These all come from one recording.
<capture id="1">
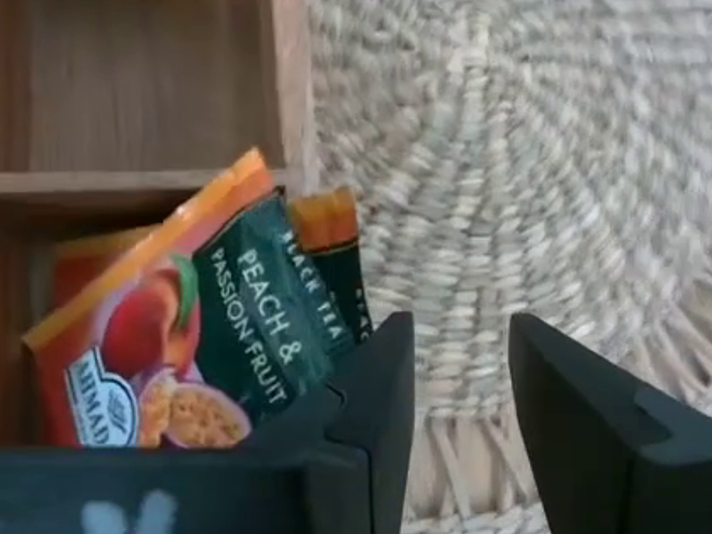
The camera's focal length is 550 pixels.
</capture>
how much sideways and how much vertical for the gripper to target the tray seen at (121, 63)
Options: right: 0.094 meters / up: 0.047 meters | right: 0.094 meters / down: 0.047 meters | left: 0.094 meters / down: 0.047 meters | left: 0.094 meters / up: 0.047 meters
left: 0.094 meters / up: 0.047 meters

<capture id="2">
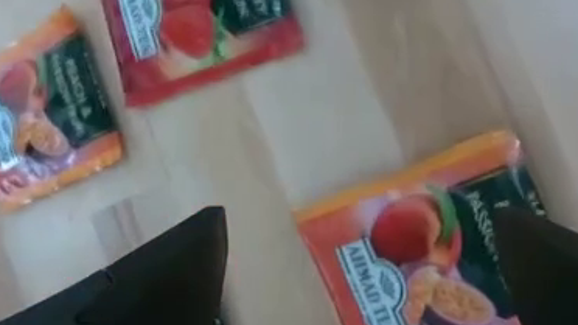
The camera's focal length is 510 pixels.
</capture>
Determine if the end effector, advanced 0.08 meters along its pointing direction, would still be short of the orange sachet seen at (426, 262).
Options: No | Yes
No

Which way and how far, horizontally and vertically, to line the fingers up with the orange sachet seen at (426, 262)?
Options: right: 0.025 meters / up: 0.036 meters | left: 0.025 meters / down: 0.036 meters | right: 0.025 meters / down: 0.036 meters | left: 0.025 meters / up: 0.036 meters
right: 0.025 meters / down: 0.036 meters

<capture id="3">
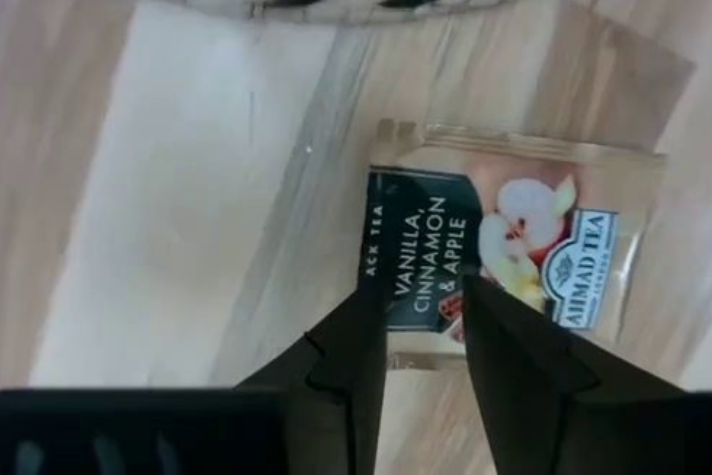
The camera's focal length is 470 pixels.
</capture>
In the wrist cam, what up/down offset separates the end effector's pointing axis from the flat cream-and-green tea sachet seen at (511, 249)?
up: 0.005 meters

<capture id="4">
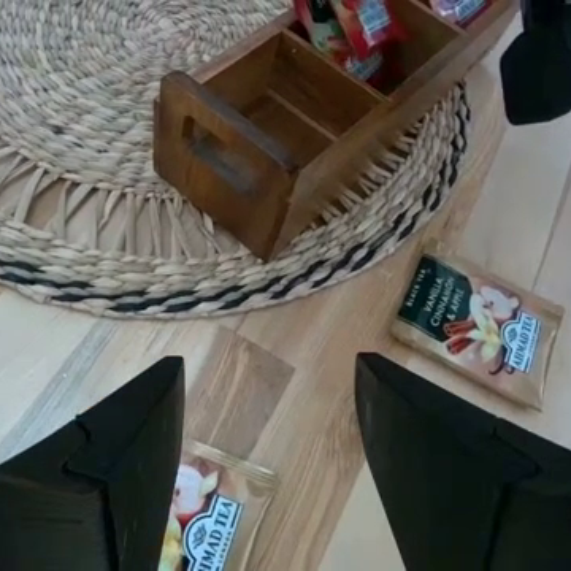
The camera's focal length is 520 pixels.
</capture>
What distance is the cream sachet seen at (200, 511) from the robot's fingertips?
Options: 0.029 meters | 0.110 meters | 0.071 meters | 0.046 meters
0.110 meters

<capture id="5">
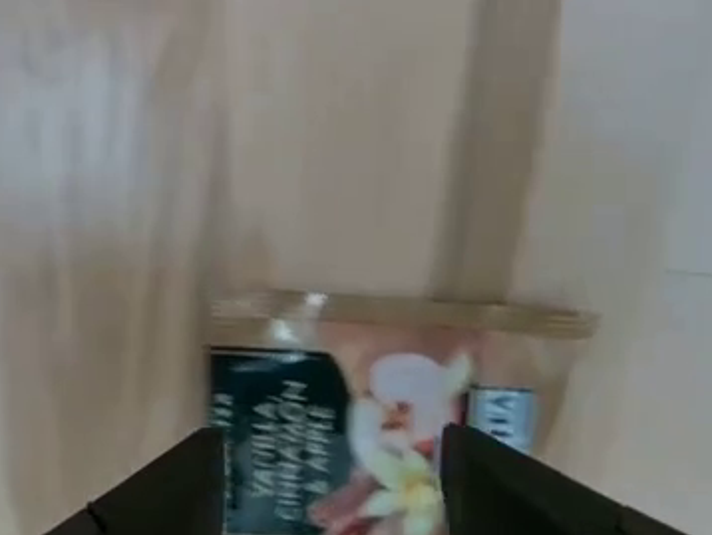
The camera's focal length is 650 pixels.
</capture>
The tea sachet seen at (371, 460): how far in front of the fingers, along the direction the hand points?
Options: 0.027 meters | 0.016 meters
0.027 meters

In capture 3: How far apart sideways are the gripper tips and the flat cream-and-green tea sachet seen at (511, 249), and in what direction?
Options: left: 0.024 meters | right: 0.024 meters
right: 0.024 meters

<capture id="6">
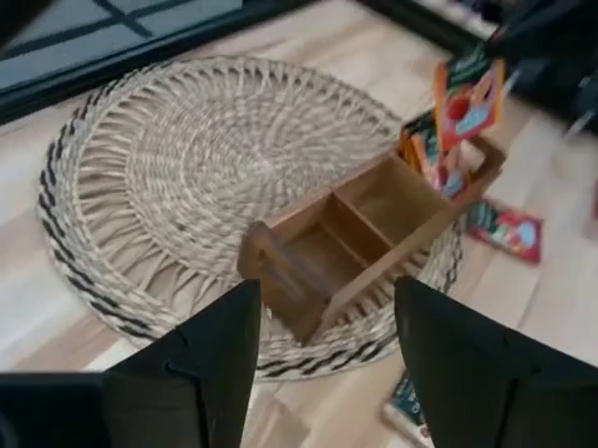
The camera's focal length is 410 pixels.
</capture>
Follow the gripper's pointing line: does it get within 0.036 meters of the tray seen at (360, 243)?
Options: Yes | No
No

